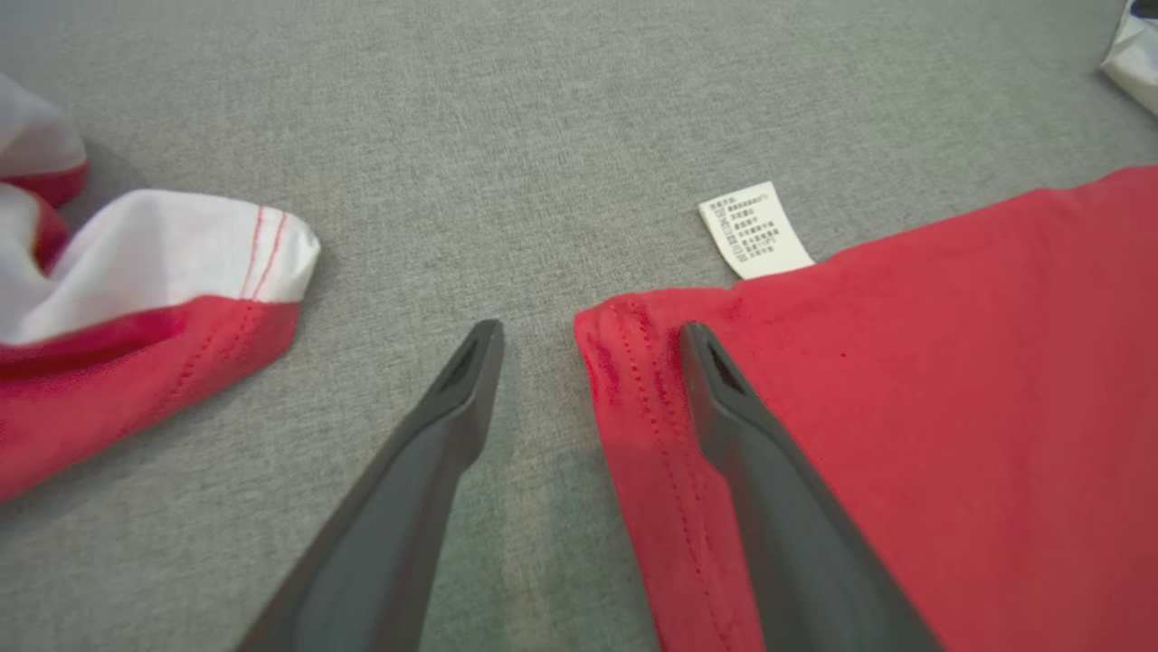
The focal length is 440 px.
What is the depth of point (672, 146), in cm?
15.0
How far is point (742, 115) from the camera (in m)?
0.158
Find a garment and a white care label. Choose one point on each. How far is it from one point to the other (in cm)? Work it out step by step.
Garment: at (946, 354), depth ~ 12.2 cm
White care label: at (757, 243), depth ~ 13.5 cm
Gap across the image ~ 5.9 cm
Depth gap = 13.5 - 12.2 = 1.3 cm
Straight-line distance = sqrt(gap across the image**2 + depth gap**2) = sqrt(5.9**2 + 1.3**2) = 6.0 cm
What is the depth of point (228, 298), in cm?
10.7
